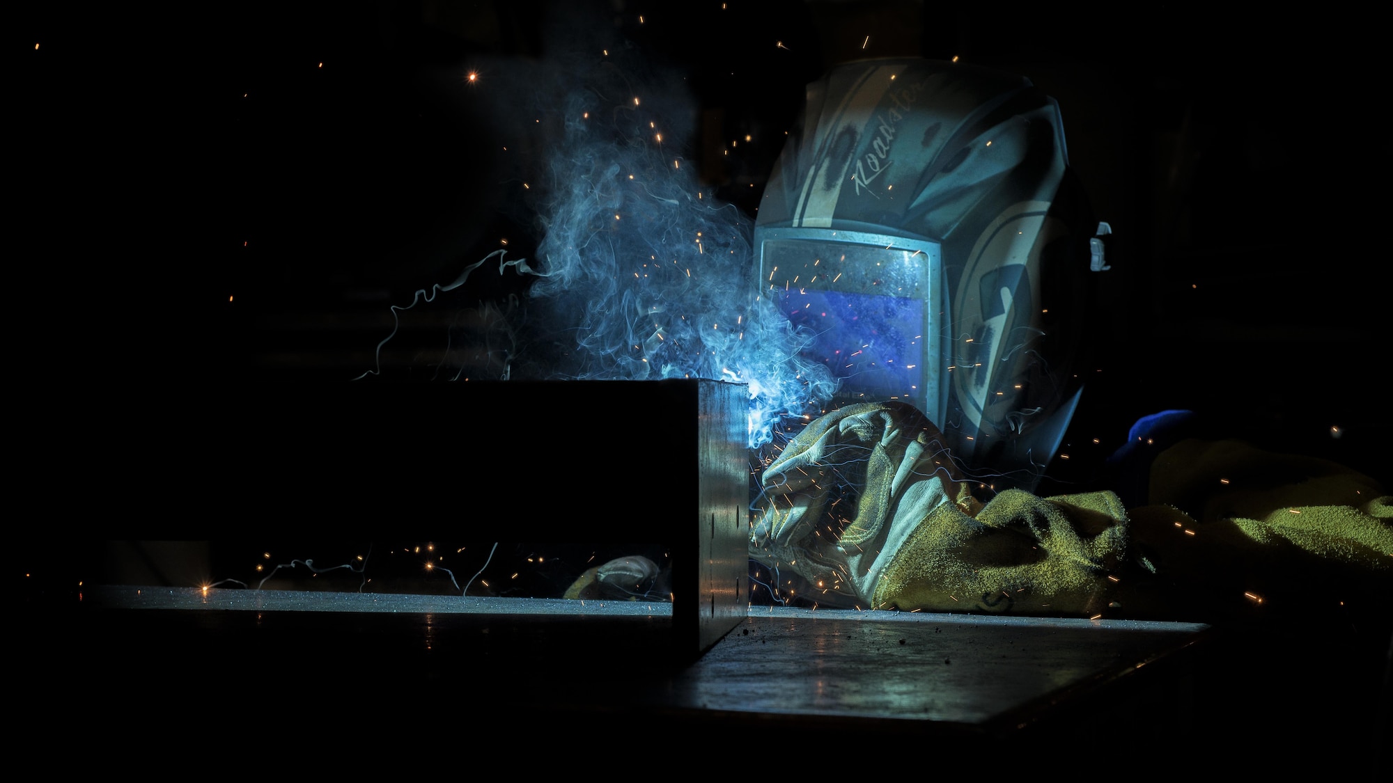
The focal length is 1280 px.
How much is the distance from the welding helmet near (937, 255) to the point at (509, 136)? Round it. Approximately 0.41 m
Say which is nearer to the lens: the welder's glove near (925, 525) or the welding helmet near (937, 255). The welder's glove
What is the depth value of the point at (509, 136)? Round it. Approximately 1.14 m
For this image, determine the depth of the point at (1271, 415). Round it. Approximately 1.05 m
Along the viewing direction, how far away is the point at (276, 73)? Round it. Approximately 1.12 m
The point at (1111, 1) is how far from the camera? Round it. Approximately 1.10 m
How far off is the point at (1111, 1) from the welder's glove near (925, 525)? Round it. Approximately 0.57 m
